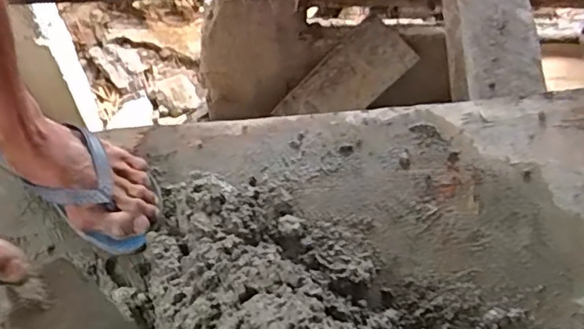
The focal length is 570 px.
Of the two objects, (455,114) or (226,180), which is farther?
(455,114)

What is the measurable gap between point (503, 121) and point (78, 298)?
1.626 ft

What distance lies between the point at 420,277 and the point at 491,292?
72 mm

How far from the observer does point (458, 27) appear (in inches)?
32.78

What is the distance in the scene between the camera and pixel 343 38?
2.426 meters

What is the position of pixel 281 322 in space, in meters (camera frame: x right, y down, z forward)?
(-0.009, 0.127, 0.444)

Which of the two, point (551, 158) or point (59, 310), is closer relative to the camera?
point (59, 310)

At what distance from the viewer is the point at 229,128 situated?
659 millimetres

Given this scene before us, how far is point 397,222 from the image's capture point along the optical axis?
0.607 meters

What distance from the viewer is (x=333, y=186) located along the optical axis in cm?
62.3

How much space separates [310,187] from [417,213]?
0.117 metres

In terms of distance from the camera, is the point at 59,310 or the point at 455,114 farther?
the point at 455,114

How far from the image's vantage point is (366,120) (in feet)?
2.203

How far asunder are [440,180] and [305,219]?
0.504 ft

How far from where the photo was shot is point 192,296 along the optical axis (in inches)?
19.94

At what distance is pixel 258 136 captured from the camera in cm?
65.7

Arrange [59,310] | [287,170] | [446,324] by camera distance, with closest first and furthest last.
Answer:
[59,310] → [446,324] → [287,170]

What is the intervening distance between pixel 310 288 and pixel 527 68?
46.5 centimetres

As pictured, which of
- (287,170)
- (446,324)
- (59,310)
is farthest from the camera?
(287,170)

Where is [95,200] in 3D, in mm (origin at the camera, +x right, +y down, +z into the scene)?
(-199, 37, 560)

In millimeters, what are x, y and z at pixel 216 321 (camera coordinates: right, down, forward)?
(-66, 136, 476)

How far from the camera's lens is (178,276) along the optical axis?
1.717 ft

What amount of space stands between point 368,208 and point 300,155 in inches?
3.75
